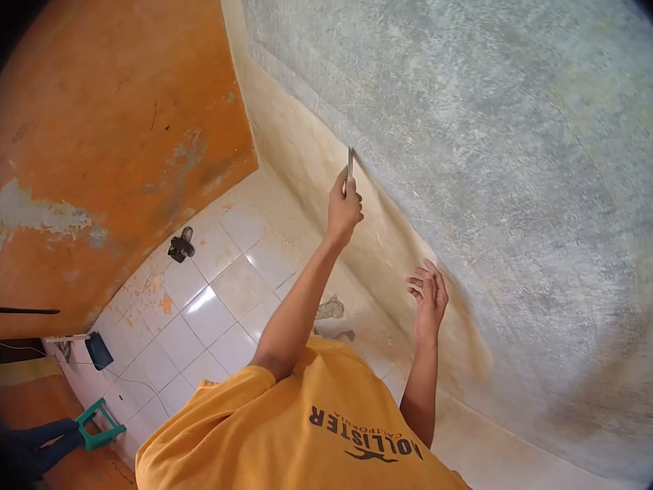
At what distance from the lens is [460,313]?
22.72 inches

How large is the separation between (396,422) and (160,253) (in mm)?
1774

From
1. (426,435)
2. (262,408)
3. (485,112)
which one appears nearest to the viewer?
(485,112)

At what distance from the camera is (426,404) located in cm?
38.9

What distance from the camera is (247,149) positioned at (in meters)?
1.384

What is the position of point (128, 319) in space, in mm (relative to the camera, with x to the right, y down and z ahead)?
(-1512, 537, 1394)

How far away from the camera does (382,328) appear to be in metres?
1.528

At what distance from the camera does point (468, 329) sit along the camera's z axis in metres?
0.585

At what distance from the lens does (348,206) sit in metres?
0.460

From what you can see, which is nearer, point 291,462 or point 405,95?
point 291,462

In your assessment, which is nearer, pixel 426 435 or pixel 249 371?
pixel 249 371

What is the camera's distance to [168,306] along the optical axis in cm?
146.7

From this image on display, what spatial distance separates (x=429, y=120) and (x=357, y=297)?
1345 mm

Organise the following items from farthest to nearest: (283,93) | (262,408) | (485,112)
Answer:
(283,93) > (262,408) > (485,112)

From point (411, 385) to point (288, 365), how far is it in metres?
0.248

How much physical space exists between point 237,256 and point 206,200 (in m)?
0.428

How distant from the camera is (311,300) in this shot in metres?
0.426

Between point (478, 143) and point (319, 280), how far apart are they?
0.330m

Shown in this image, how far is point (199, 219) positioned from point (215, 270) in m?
0.367

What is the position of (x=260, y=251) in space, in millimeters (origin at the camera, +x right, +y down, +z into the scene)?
(-423, 39, 1586)

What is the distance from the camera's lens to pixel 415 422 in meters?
0.384

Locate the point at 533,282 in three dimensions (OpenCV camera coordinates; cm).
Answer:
(31.4, 5.5, 28.4)

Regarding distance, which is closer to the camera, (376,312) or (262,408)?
(262,408)
